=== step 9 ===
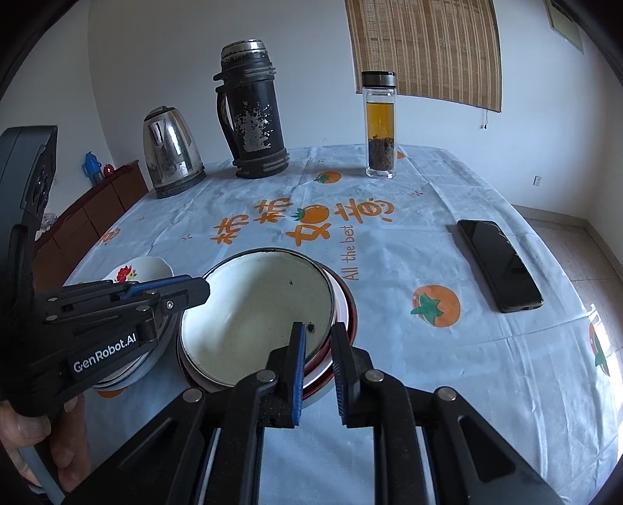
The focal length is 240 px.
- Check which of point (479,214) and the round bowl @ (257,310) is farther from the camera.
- Point (479,214).
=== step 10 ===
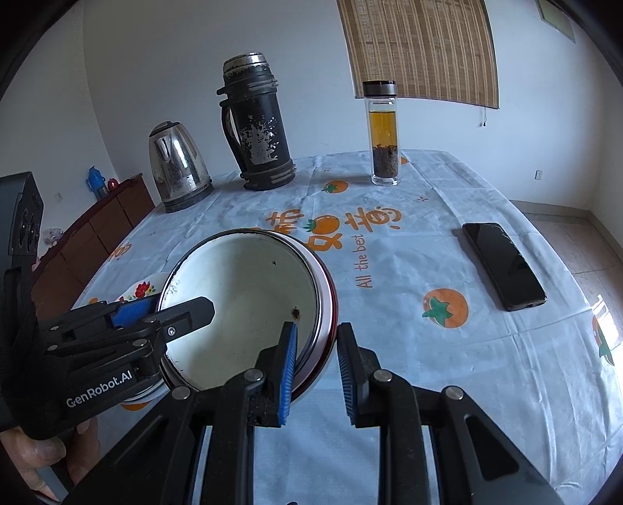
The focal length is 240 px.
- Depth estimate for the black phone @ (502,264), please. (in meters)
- 0.240 m.
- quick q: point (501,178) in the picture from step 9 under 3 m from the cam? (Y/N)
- Y.
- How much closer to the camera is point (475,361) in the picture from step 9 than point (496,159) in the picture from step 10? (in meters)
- 1.251 m.
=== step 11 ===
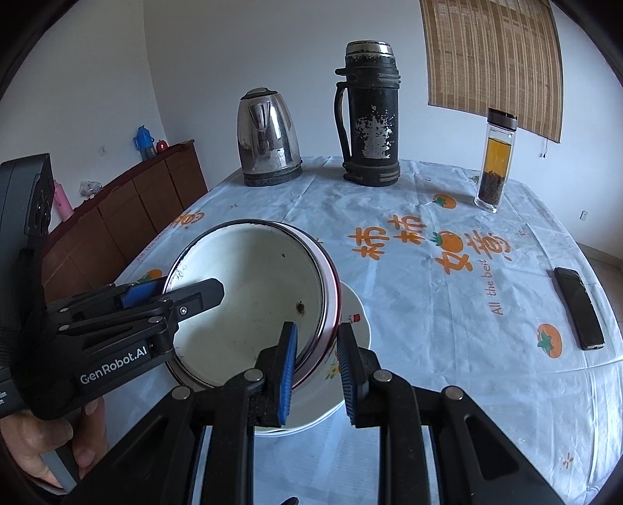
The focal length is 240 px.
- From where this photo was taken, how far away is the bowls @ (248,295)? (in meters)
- 0.178 m.
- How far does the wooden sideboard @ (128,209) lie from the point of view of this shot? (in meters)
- 1.478 m.
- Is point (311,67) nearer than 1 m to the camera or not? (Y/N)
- N.
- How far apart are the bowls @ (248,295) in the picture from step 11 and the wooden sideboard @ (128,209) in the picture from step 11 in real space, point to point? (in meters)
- 2.022 m.
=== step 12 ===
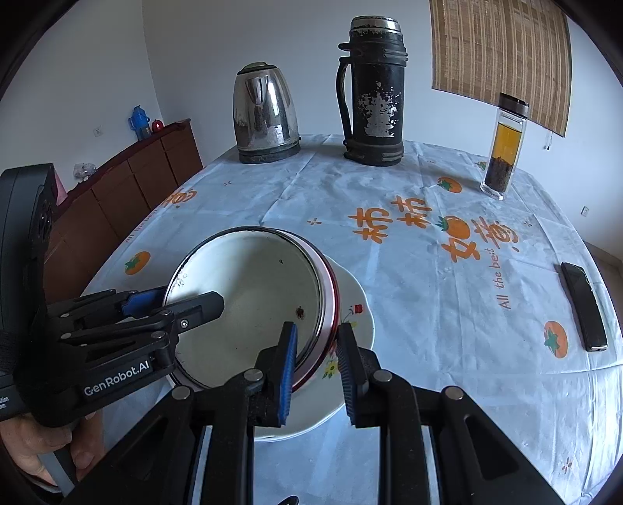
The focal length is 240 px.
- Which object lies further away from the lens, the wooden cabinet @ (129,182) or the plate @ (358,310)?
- The wooden cabinet.
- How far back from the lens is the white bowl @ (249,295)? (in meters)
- 0.178 m.
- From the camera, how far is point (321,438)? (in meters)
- 0.153 m.
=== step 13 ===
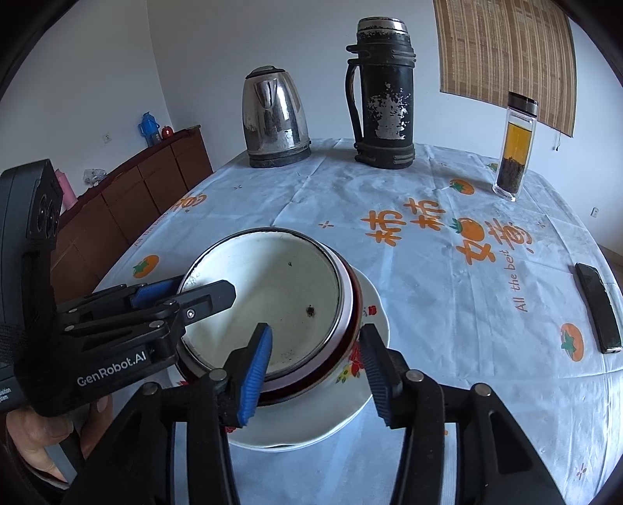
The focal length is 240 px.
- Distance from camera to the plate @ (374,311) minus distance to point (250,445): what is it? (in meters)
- 0.061 m.
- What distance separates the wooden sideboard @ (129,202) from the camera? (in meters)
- 1.437 m.
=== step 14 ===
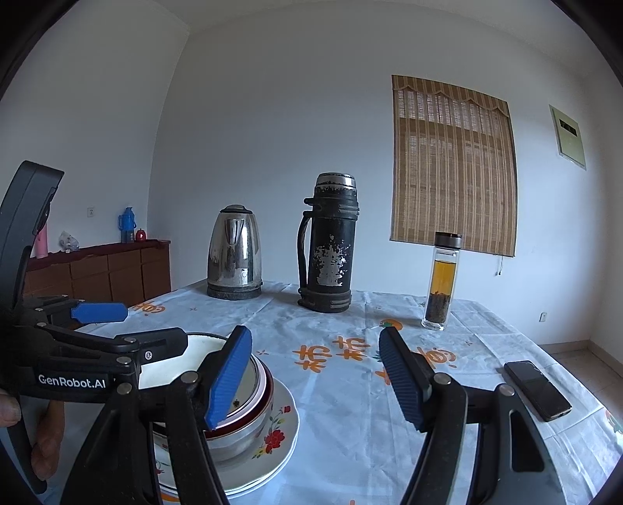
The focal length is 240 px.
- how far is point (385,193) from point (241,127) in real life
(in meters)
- 1.414 m.
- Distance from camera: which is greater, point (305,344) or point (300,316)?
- Point (300,316).
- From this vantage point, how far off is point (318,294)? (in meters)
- 0.568 m.
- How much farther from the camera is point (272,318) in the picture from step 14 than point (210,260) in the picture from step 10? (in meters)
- 0.348 m.
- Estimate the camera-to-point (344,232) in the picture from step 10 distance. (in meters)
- 0.351 m.
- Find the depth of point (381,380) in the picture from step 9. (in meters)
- 0.076 m.
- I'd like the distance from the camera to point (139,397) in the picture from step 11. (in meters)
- 0.191 m.
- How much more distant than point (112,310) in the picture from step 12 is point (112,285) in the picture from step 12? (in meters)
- 0.156 m.
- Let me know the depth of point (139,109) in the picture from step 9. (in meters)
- 1.394 m.
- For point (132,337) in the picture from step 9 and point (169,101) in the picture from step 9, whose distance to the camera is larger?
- Point (169,101) in the picture from step 9.
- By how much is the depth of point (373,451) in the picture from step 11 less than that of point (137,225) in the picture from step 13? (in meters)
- 1.415 m.
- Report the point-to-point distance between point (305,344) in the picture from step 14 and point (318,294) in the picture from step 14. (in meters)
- 0.182 m.
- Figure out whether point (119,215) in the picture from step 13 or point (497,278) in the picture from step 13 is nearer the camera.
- Point (497,278) in the picture from step 13.
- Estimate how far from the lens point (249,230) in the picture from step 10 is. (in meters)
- 0.159 m.
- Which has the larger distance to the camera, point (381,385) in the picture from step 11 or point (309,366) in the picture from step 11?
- Point (309,366) in the picture from step 11.
